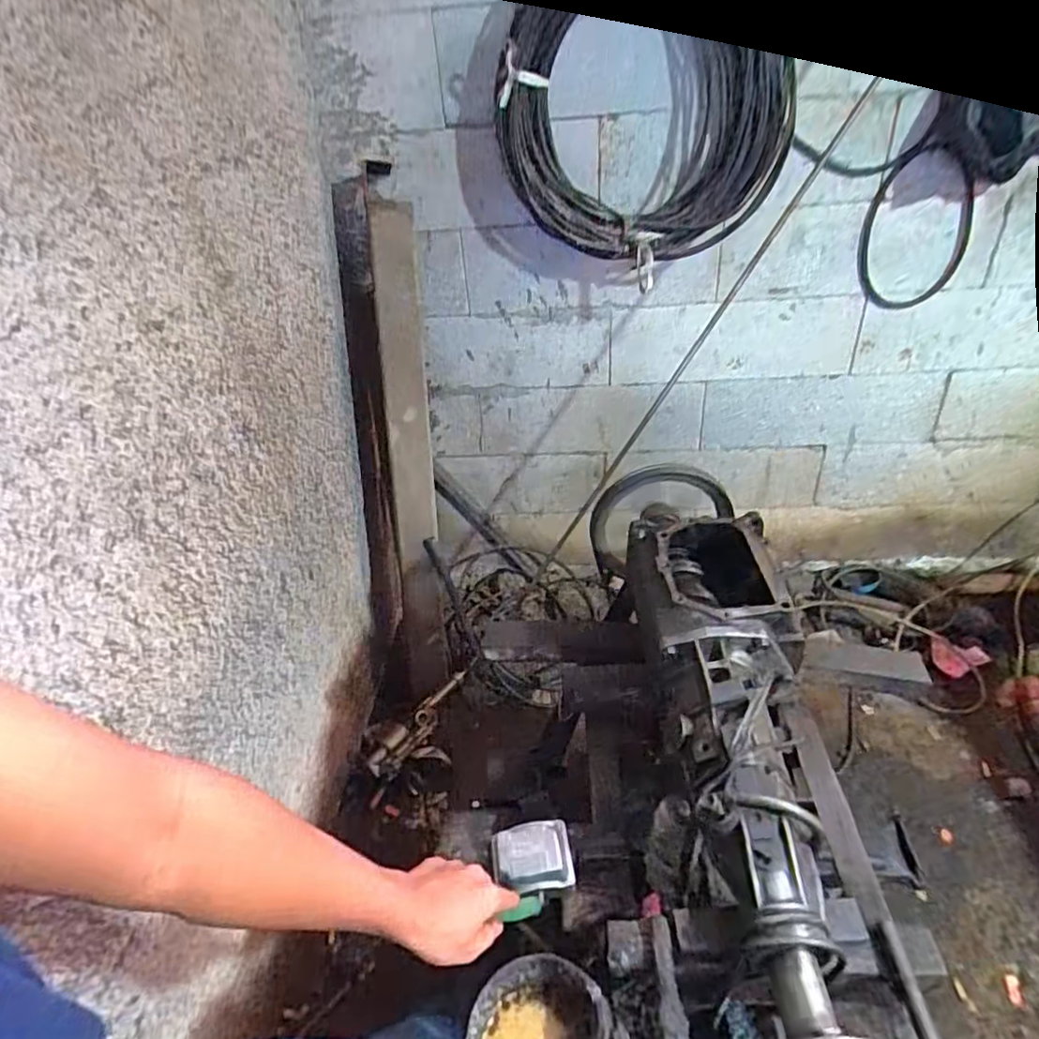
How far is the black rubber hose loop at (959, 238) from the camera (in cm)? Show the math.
Edge pixels: (960, 162), (885, 310)
Real span: about 35.8 cm
Apparent span = sqrt((960 - 885)^2 + (310 - 162)^2) = 166 px
Focal length: about 630 px
Depth = focal length * real span / apparent span = 630 * 35.8 / 166 = 135.9 cm
